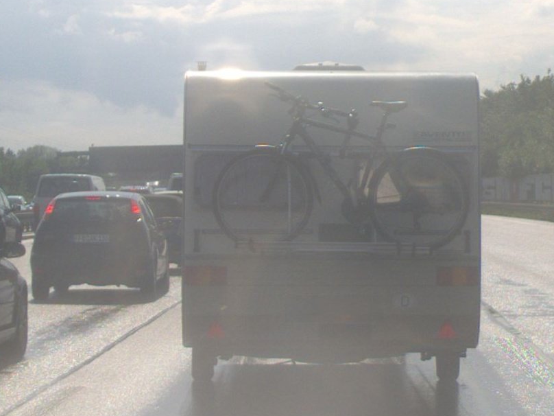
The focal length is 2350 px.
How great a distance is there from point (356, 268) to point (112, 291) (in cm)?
1706

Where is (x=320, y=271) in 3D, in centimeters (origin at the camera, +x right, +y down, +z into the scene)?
(30, 44, 1648)

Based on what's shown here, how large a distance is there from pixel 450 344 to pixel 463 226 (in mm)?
848

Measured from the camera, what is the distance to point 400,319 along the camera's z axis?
1650 centimetres

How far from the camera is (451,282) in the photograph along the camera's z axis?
647 inches

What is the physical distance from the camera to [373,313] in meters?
16.5

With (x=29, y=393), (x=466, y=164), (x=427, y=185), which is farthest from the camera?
(x=427, y=185)

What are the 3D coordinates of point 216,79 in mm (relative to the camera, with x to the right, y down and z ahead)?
(-434, -908, 16771)

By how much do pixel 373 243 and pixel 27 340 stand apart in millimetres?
4898

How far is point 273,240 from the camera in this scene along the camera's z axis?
16479 millimetres

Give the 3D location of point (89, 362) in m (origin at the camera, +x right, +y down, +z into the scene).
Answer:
(-1.62, 1.32, 20.27)

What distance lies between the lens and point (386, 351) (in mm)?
17012

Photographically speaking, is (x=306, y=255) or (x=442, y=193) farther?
(x=442, y=193)

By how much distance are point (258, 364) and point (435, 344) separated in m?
1.26

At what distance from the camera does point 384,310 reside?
16.6 meters

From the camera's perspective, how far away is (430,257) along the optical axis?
16247mm

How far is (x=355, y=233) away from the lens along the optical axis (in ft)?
54.5

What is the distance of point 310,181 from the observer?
16401mm

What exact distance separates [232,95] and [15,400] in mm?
2635

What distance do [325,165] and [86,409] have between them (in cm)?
239

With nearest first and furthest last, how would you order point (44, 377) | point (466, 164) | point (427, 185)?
point (466, 164)
point (44, 377)
point (427, 185)

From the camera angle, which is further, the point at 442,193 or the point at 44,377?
the point at 442,193

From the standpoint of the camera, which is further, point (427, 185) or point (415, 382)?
point (427, 185)
